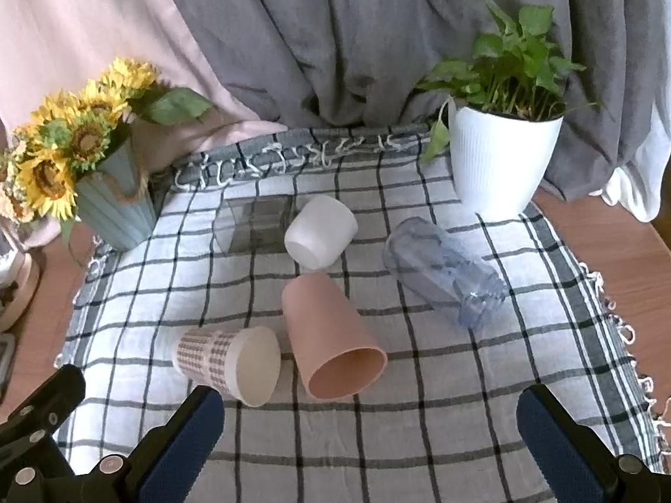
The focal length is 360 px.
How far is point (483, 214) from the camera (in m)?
0.452
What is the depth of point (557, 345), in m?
0.330
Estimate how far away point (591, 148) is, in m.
0.405
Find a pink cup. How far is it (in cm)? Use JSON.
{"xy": [336, 351], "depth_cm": 27.0}
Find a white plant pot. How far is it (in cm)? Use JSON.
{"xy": [502, 157], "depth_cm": 36.2}
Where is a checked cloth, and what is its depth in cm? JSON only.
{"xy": [401, 500], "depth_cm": 25.9}
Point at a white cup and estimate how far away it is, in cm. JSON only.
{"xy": [324, 228], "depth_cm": 38.1}
